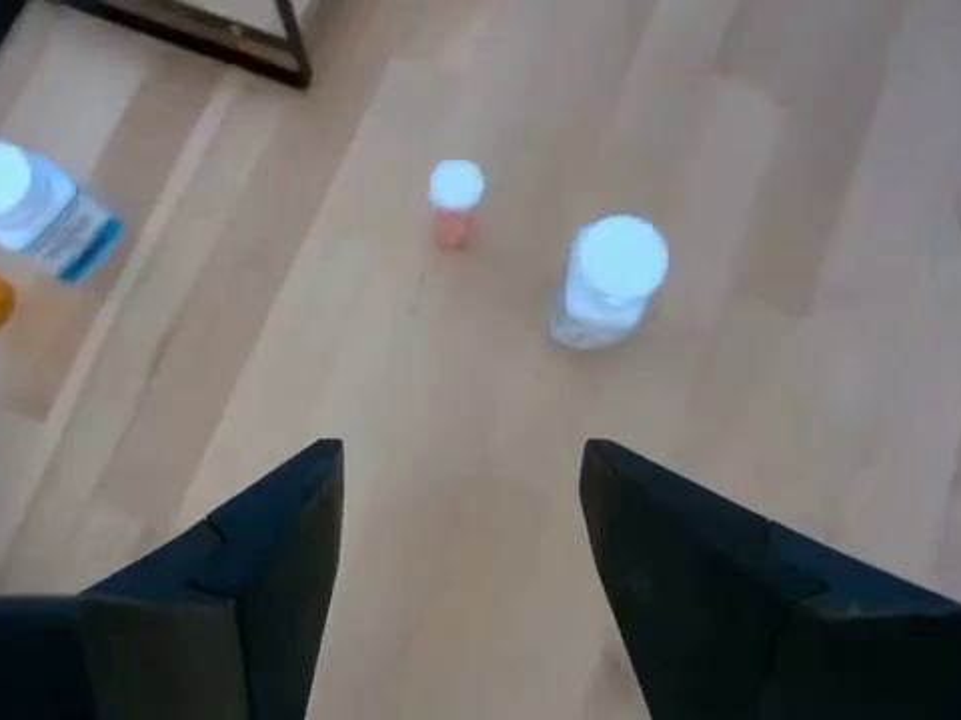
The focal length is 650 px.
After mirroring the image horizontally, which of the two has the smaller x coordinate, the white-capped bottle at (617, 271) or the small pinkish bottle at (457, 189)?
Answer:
the white-capped bottle
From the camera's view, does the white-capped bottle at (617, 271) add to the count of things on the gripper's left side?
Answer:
no
